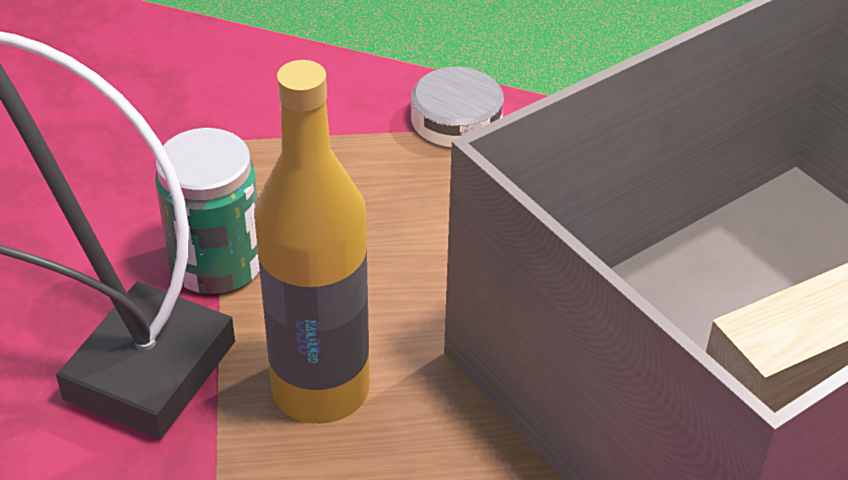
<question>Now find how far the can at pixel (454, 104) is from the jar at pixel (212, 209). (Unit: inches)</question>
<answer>11.5</answer>
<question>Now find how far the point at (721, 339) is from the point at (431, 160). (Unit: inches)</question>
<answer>13.8</answer>
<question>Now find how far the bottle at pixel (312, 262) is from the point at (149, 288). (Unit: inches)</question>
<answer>8.9</answer>
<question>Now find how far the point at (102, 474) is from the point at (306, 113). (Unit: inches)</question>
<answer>13.1</answer>
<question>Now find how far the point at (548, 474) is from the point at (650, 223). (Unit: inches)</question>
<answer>10.0</answer>
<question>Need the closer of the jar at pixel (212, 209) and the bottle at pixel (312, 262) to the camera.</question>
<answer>bottle</answer>
